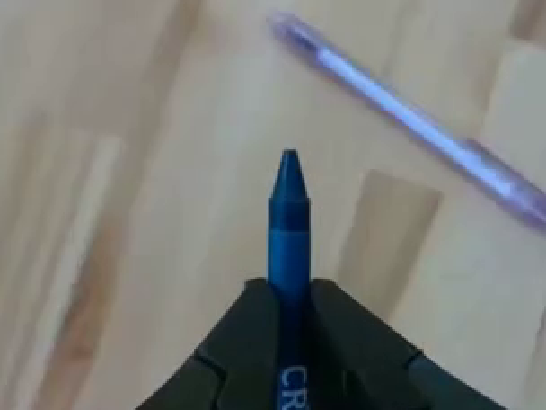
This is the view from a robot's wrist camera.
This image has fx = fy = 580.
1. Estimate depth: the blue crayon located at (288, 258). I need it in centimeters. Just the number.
9.8
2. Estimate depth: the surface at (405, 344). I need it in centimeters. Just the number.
7.9
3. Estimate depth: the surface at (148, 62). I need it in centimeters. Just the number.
22.8
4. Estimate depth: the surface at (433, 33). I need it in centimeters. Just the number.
23.9
